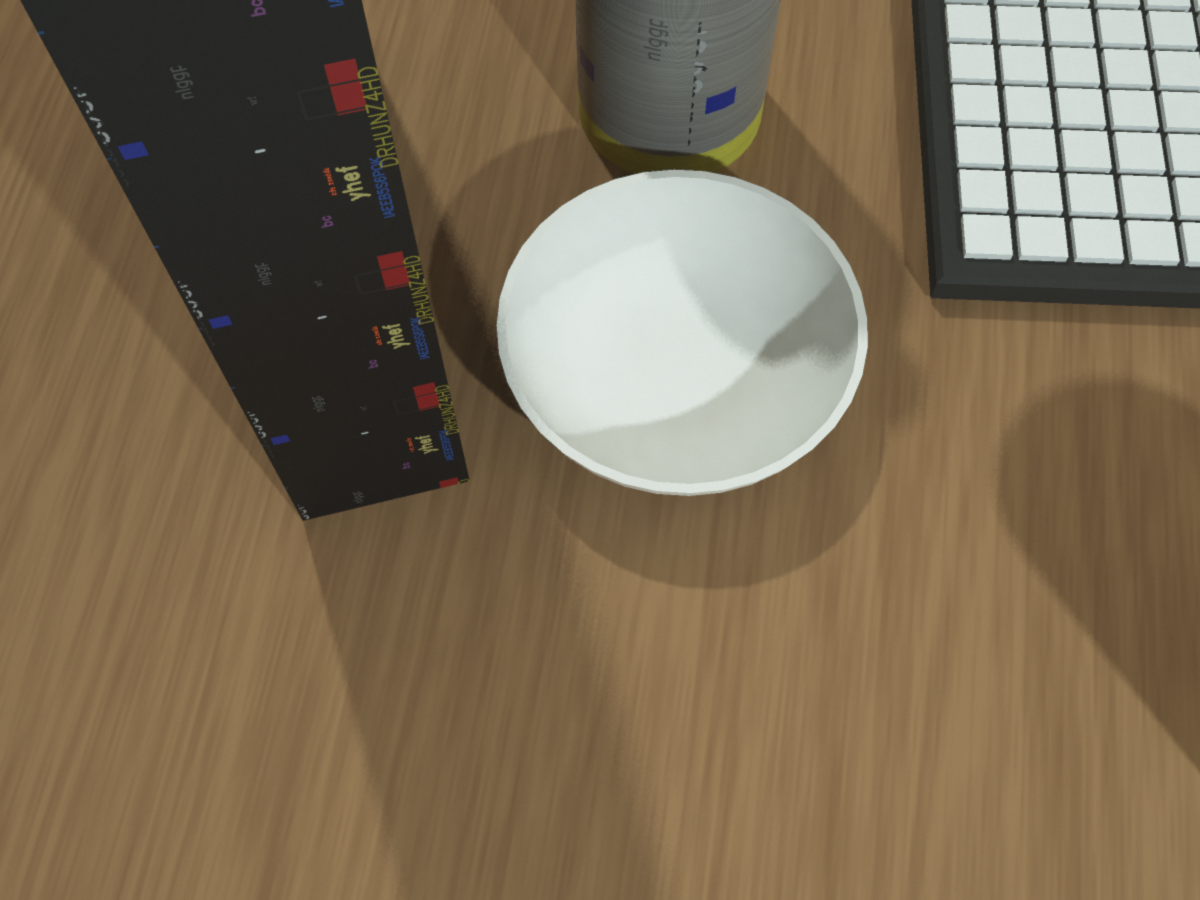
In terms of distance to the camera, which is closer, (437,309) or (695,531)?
(695,531)

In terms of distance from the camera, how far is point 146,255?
1.608ft

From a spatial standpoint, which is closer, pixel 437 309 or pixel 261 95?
pixel 261 95

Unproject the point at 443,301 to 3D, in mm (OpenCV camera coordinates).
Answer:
(-55, -52, 482)

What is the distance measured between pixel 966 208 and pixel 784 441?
0.113 m

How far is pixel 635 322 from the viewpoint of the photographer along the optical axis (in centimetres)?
47.4

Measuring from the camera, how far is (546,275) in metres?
0.464

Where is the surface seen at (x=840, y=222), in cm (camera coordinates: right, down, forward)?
(8.7, -8.3, 49.5)

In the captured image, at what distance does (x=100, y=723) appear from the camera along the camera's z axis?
1.377ft

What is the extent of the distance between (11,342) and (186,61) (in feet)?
0.853

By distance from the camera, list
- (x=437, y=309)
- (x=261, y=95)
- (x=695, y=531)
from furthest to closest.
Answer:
1. (x=437, y=309)
2. (x=695, y=531)
3. (x=261, y=95)

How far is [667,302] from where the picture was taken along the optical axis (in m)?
0.477

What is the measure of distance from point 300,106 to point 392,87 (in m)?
0.261

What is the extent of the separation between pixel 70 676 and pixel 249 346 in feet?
0.485

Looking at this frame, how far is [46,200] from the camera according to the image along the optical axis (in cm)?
50.0

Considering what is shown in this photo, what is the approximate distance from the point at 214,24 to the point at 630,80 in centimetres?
23.2

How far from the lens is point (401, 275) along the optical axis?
0.333 metres

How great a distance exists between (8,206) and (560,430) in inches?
8.96

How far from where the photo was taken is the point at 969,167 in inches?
19.21

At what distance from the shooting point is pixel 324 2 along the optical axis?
0.248 m

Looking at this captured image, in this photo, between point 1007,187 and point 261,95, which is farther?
point 1007,187

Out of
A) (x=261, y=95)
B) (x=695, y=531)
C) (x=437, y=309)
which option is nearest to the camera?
(x=261, y=95)

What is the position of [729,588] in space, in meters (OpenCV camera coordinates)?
(0.042, 0.044, 0.437)
